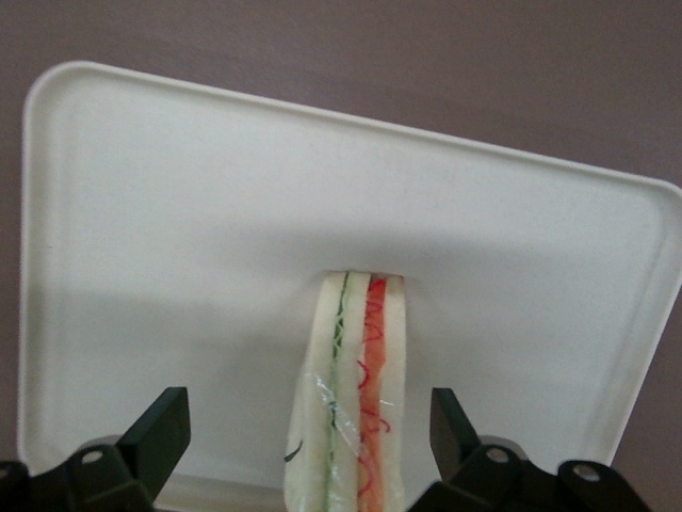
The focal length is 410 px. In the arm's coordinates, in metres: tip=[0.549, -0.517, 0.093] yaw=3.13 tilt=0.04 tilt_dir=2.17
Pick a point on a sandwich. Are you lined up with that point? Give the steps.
Sandwich: at (357, 396)
Spot straight below the gripper: (316, 355)
Gap right in the image ≈ 0.019 m
Gap up in the image ≈ -0.016 m
Image right, in the arm's axes = (cos(yaw), sin(yaw)) = (cos(3.13), sin(3.13)) = (-1.000, 0.012)
Image up, in the arm's axes = (-sin(yaw), cos(yaw)) = (-0.012, -1.000)
Move = gap right · image right + gap up · image up = 0.019 · (-1.000, 0.012) + (-0.016) · (-0.012, -1.000) = (-0.019, 0.016) m
Goal = tip + move = (0.549, -0.517) + (-0.019, 0.016) = (0.530, -0.501) m
Length of the move = √((-0.019)² + 0.016²) = 0.025 m
Lined up (within 0.02 m)? 0.025 ≥ 0.02, so no
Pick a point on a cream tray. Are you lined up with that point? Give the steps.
Cream tray: at (192, 235)
Spot straight below the gripper: (316, 355)
Gap right in the image ≈ -0.072 m
Gap up in the image ≈ 0.052 m
Image right, in the arm's axes = (cos(yaw), sin(yaw)) = (cos(3.13), sin(3.13)) = (-1.000, 0.012)
Image up, in the arm's axes = (-sin(yaw), cos(yaw)) = (-0.012, -1.000)
Move = gap right · image right + gap up · image up = -0.072 · (-1.000, 0.012) + 0.052 · (-0.012, -1.000) = (0.071, -0.053) m
Goal = tip + move = (0.549, -0.517) + (0.071, -0.053) = (0.620, -0.570) m
Length of the move = √(0.071² + (-0.053)²) = 0.089 m
Lined up (within 0.02 m)? 0.089 ≥ 0.02, so no
